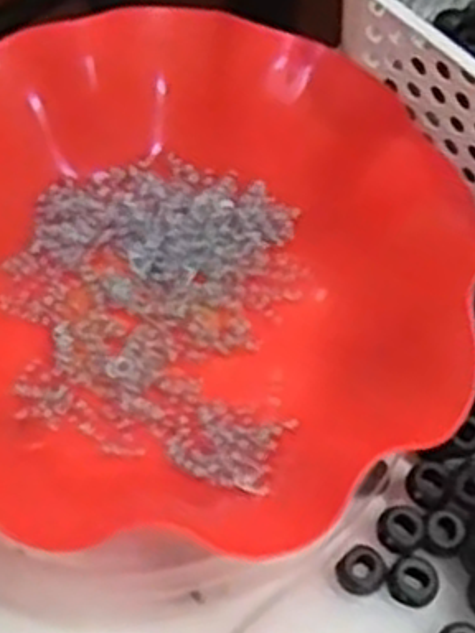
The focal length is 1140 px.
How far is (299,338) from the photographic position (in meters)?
0.468

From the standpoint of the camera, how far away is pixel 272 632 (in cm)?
41.5

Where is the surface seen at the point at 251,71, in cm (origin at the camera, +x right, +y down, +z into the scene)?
(0.6, -10.2, 47.7)

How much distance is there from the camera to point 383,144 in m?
0.455

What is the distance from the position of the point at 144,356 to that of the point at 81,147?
9.8 cm

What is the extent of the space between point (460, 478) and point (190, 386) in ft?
0.357

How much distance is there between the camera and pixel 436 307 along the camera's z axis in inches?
16.84

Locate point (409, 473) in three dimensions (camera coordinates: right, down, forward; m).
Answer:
(0.064, 0.059, 0.437)

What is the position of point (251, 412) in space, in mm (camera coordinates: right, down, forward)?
(5, 38, 449)

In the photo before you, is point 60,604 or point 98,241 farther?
point 98,241

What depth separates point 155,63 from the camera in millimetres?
476

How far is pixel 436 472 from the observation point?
0.437 m

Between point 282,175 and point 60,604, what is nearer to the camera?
point 60,604

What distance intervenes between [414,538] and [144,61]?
0.220m

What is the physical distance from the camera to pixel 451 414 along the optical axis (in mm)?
404

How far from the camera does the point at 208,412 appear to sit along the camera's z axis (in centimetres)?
44.9

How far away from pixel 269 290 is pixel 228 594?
128 mm

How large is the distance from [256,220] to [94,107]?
0.275 feet

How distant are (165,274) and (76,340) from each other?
46 mm

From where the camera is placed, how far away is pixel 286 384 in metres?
0.460
